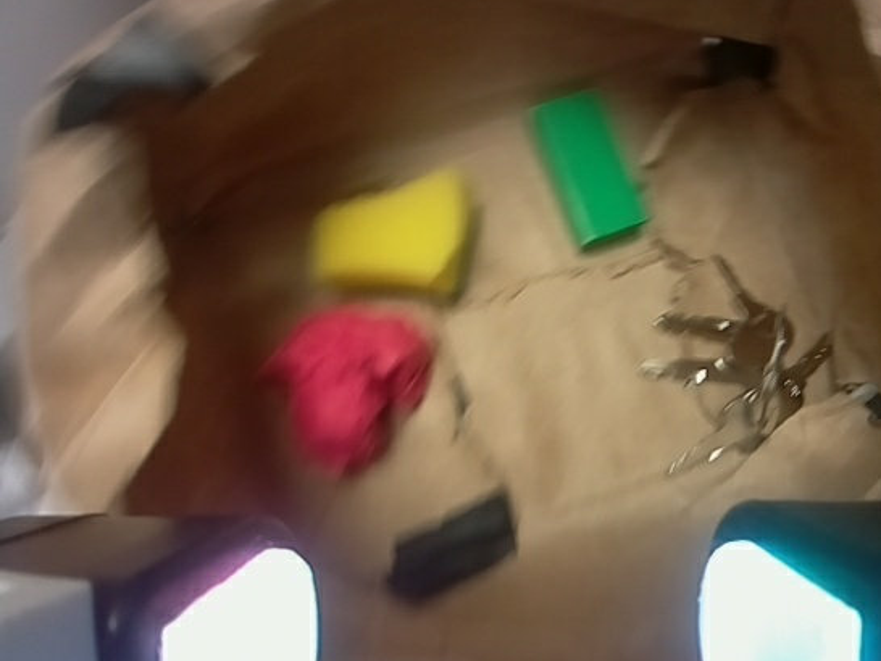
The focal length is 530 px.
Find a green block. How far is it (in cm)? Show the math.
Position in the image: (601, 199)
Edges: (560, 99), (616, 238)
Span in the image = sqrt((616 - 560)**2 + (238 - 99)**2) = 150 px
True span ~ 6.4 cm
Depth = focal length * true span / span in the image = 530 * 6.4 / 150 = 22.6 cm
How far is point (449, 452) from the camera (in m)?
0.213
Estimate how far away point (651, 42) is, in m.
0.222
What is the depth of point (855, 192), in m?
0.202
